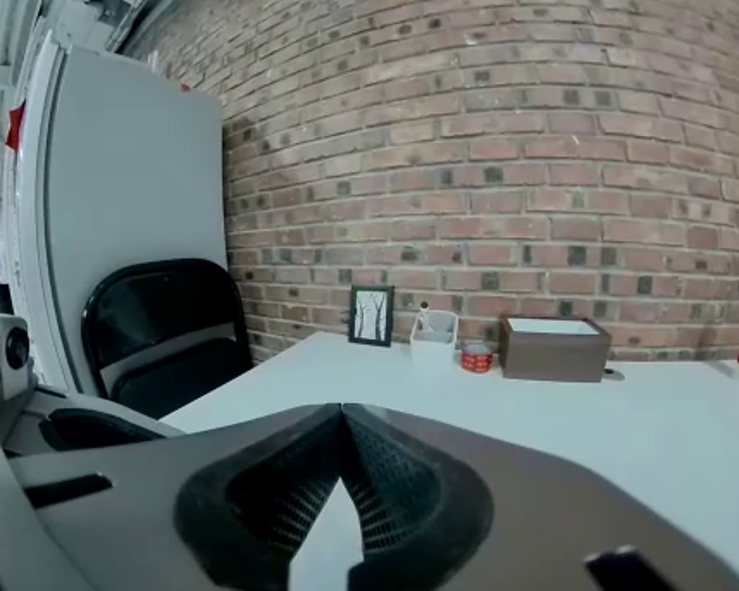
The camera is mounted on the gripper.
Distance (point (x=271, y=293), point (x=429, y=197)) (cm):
55
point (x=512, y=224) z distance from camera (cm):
52
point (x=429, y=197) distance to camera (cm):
57
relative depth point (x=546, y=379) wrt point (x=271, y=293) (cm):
-36
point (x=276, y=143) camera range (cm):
68
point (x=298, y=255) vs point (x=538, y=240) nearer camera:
point (x=538, y=240)
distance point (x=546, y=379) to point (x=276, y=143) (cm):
90
